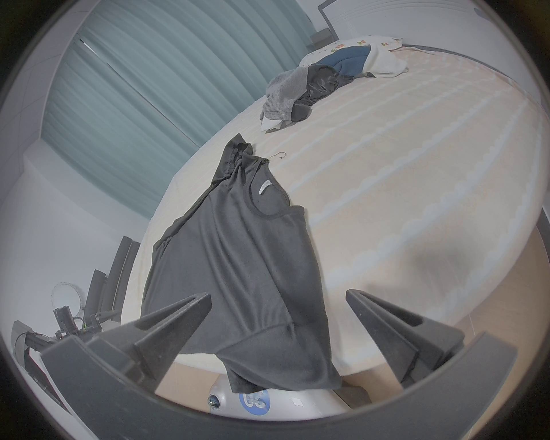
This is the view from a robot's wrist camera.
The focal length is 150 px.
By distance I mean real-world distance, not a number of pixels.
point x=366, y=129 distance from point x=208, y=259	14 inches
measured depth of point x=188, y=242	13 inches
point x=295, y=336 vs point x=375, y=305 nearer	point x=375, y=305
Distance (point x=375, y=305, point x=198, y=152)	54 inches
